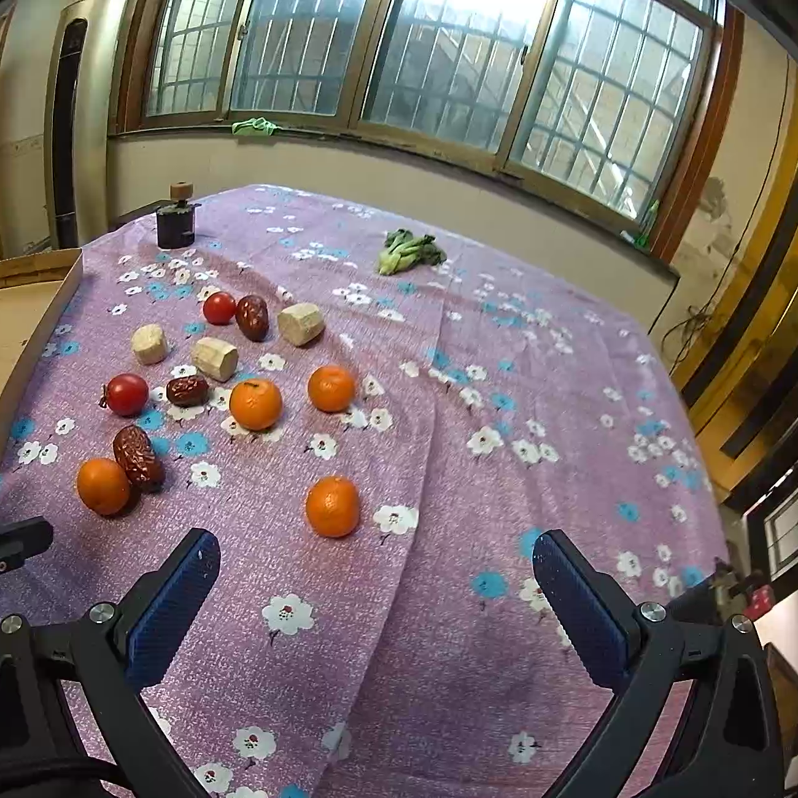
Is the x-value of the date @ (139,458) larger than that of the lone orange @ (332,507) in the image?
Answer: no
Reading the objects left to right like words in a sentence, does the lone orange @ (332,507) come before or after the date @ (139,458)?
Answer: after
